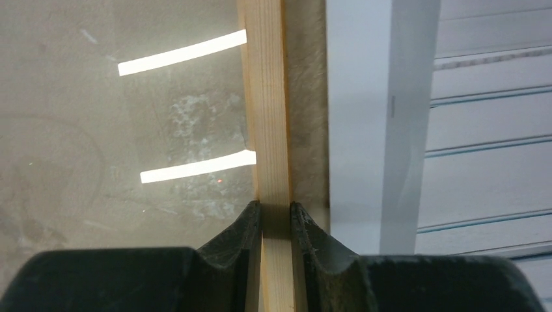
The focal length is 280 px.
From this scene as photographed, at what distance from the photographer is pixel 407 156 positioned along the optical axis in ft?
0.45

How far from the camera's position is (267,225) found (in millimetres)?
138

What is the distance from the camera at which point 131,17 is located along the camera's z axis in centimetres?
13.1

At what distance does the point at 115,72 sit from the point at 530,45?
7.41 inches

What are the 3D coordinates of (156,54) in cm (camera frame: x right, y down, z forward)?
(-6.0, -5.1, 13.6)

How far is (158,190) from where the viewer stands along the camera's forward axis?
163 millimetres

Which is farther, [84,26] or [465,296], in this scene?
[84,26]

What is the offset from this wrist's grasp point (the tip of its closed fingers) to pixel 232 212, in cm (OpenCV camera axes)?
(-2.6, 0.4, 1.5)

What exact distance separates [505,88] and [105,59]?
0.19m

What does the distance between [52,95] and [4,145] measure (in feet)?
0.16

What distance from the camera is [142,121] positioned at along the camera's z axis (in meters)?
0.15

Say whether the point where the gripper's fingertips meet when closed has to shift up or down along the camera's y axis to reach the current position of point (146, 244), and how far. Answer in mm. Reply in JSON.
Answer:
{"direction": "down", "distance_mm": 28}

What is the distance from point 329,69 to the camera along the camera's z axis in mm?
127

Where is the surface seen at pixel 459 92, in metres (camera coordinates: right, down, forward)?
(0.080, -0.030, 0.125)

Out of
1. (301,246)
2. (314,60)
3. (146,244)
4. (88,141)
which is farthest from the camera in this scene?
(146,244)

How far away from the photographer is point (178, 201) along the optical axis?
6.46 inches

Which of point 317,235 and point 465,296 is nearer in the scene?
point 465,296

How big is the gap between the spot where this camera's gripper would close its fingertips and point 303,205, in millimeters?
16

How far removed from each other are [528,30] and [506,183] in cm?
7.0

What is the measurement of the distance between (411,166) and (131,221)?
0.537ft

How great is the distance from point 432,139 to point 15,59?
213 millimetres

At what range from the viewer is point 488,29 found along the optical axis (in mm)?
115

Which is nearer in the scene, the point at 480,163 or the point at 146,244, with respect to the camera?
the point at 480,163

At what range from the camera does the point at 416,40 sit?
0.12 m

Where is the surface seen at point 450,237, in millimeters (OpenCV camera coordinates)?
(92, 42, 152)

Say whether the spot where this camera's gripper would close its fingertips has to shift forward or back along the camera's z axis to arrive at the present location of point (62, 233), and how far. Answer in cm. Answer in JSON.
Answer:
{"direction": "forward", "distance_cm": 3.4}

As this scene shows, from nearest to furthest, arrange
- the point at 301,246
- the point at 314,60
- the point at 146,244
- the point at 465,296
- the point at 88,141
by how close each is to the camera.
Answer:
1. the point at 465,296
2. the point at 301,246
3. the point at 314,60
4. the point at 88,141
5. the point at 146,244
